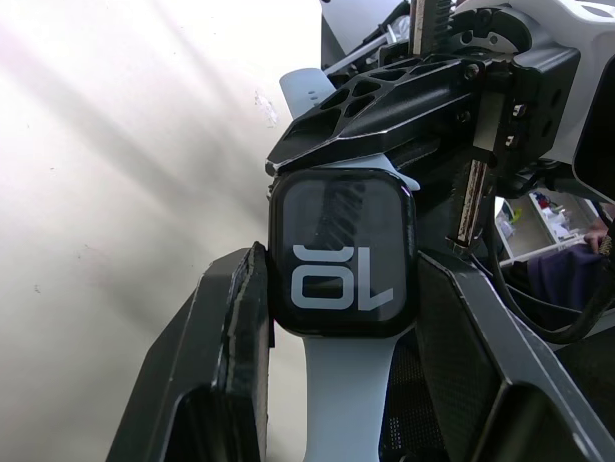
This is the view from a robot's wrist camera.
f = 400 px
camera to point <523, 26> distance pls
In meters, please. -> 0.124 meters
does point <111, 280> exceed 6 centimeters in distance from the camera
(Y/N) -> Y
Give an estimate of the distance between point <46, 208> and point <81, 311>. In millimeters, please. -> 31 millimeters
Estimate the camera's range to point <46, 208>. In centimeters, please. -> 10.8 centimeters
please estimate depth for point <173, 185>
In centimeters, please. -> 15.3 centimeters
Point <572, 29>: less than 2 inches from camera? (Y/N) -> N
